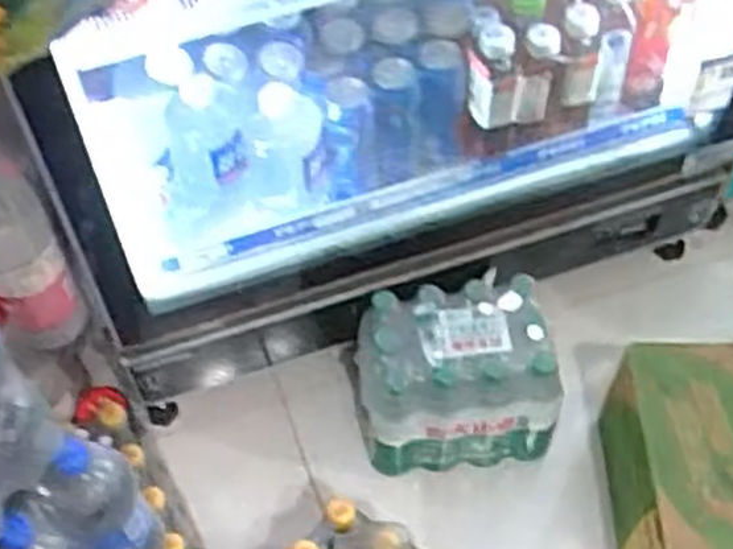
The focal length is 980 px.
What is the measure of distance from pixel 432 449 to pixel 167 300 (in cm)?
40.1

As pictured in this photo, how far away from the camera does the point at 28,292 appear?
0.99 meters

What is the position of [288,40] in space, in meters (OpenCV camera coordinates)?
(-0.092, -0.277, 1.153)

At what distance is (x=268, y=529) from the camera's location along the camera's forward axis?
126.9 centimetres

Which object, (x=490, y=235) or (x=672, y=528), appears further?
(x=490, y=235)

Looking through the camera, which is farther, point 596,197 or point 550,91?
point 596,197

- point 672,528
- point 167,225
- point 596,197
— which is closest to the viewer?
point 672,528

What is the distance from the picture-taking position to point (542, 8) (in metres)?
1.18

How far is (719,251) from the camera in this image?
5.124ft

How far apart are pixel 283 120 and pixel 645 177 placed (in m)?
0.52

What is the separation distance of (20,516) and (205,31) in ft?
1.76

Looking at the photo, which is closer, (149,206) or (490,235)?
(149,206)

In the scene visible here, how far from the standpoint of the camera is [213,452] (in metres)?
1.38

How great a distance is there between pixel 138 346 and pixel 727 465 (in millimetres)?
716

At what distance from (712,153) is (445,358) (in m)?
0.48

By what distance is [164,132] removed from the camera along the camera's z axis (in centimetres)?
115.9

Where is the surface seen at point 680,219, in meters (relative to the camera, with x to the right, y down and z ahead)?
(0.455, -0.079, 1.439)

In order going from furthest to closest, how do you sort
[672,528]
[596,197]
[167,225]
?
1. [596,197]
2. [167,225]
3. [672,528]

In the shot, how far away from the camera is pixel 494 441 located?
1303 millimetres

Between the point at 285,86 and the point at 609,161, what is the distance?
46.0cm

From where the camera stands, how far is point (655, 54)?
128.1 centimetres

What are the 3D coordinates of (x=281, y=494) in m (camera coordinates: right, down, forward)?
(-0.112, 0.290, 1.290)

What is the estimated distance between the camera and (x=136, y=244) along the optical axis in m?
1.19
